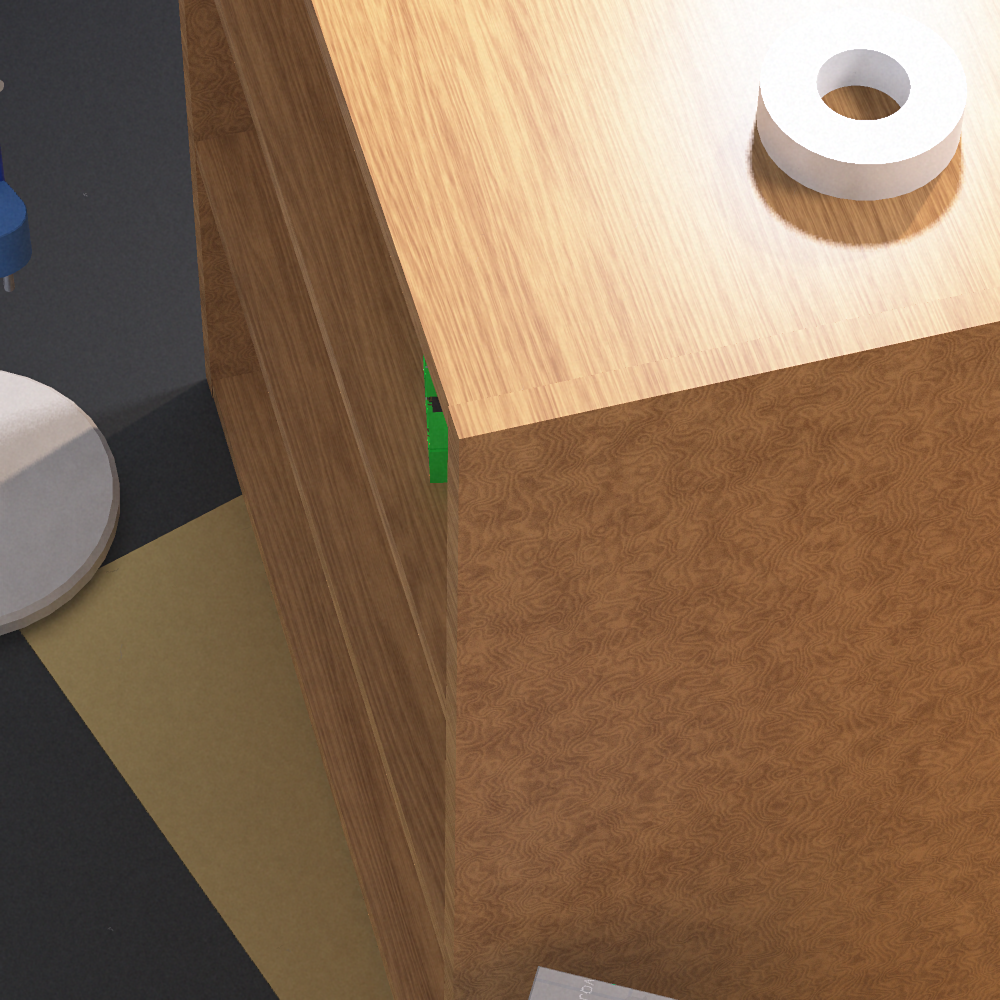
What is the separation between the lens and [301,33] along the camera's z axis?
167.4 cm

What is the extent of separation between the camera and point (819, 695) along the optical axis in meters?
1.531

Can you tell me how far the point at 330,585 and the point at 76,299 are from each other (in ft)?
1.242

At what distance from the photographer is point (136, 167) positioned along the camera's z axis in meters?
2.118

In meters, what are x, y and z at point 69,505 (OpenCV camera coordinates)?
(-0.205, 0.003, 1.978)

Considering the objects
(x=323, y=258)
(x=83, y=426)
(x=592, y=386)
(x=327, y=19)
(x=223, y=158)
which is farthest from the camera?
(x=83, y=426)

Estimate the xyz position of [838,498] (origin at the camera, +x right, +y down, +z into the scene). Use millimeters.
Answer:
(116, -1, 1426)

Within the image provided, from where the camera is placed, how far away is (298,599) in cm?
194.9

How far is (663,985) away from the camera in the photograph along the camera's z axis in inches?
66.32

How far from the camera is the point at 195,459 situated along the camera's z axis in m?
2.013

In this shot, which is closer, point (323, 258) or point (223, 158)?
point (323, 258)

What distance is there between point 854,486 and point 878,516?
0.024m

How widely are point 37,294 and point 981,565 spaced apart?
71.9 cm

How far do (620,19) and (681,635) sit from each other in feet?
0.715

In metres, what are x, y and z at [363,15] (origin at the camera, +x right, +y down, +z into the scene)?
(-0.047, -0.168, 1.440)

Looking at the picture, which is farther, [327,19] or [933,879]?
[933,879]

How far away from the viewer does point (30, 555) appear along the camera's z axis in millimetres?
1961

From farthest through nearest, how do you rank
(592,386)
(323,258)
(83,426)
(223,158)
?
1. (83,426)
2. (223,158)
3. (323,258)
4. (592,386)

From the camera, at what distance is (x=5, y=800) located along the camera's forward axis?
190.1 cm

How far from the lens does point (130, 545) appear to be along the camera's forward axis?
1984 mm

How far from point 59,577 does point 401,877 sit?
229 mm

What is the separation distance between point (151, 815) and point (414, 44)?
0.568 m
